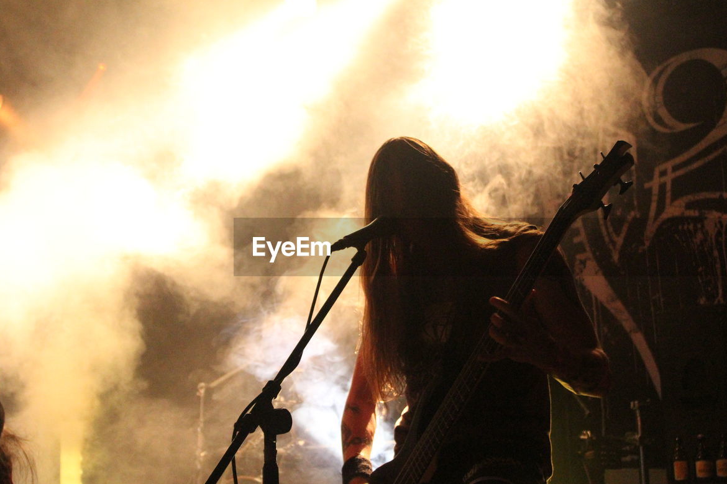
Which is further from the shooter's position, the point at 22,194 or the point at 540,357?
the point at 22,194

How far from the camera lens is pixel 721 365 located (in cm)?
339

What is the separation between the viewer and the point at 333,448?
472 centimetres

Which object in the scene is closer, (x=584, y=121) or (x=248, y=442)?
(x=584, y=121)

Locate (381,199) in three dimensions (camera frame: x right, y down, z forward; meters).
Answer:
(0.06, -0.14, 2.04)

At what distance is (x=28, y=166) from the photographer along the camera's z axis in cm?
417

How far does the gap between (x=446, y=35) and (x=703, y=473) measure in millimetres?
3065

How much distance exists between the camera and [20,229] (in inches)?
163

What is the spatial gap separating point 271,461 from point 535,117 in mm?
3329

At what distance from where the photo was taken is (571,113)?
160 inches

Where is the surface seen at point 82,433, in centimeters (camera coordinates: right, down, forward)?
(-210, 143, 457)

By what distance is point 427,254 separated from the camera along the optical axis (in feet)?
6.18

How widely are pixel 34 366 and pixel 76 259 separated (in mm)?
791

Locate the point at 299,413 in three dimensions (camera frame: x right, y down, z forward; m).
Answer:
(-0.50, 1.35, 4.83)

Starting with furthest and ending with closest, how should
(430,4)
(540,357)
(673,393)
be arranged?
(430,4) > (673,393) > (540,357)

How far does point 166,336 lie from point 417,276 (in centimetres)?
368

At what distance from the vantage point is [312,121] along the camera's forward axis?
4.65 m

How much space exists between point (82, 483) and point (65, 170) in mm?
2388

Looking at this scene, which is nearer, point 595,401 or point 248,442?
point 595,401

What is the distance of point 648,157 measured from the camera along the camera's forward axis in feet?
12.7

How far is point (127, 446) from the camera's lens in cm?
482

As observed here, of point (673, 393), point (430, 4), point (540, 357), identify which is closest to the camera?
point (540, 357)

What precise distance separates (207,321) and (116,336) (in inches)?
27.8
